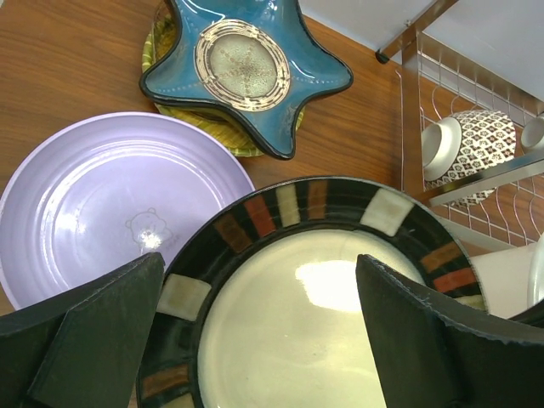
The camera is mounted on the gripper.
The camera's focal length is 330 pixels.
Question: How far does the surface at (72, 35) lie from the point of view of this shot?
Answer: Close to 312 mm.

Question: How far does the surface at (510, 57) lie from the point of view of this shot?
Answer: Close to 491 mm.

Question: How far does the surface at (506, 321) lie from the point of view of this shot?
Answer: Close to 77 mm.

